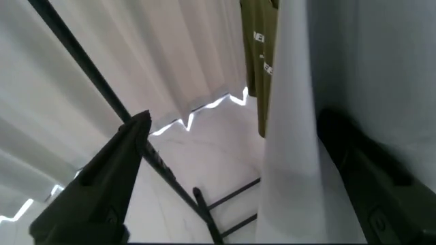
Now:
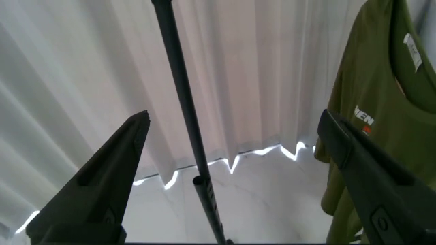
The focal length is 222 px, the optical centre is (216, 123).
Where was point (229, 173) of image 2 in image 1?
[186, 131]
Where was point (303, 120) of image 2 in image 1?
[243, 66]
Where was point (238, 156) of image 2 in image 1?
[192, 114]
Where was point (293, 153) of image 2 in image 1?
[242, 99]
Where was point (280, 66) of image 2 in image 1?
[207, 15]
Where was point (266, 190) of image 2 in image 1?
[222, 138]
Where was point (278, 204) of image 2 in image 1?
[234, 147]
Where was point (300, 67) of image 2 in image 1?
[226, 12]
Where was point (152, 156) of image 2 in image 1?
[103, 133]
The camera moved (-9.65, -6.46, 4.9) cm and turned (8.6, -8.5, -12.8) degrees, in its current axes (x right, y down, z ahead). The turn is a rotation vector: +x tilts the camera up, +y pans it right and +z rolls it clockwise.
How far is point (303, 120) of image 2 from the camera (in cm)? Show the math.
In image 1: (243, 66)
Lens distortion: small
With the camera's turn undone = (243, 66) rotated by (-8.6, 8.5, 12.8) degrees = (284, 110)
Parallax in x = 284 − 303 = -19 px
Pixels from centre = 284 − 216 = 68 px
Depth = (focal length × move right − pixels from centre × move ahead) ÷ parallax = (222 × (-9.65) − 68 × 4.9) ÷ (-19) = (-2142.3 − 333.2) ÷ (-19) = -2475.5 ÷ (-19) = 130.3 cm
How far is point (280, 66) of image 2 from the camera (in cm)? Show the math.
In image 1: (207, 15)
Lens distortion: small
With the camera's turn undone = (207, 15) rotated by (-8.6, 8.5, 12.8) degrees = (259, 57)
Parallax in x = 259 − 280 = -21 px
Pixels from centre = 259 − 216 = 43 px
Depth = (focal length × move right − pixels from centre × move ahead) ÷ parallax = (222 × (-9.65) − 43 × 4.9) ÷ (-21) = (-2142.3 − 210.7) ÷ (-21) = -2353 ÷ (-21) = 112.0 cm
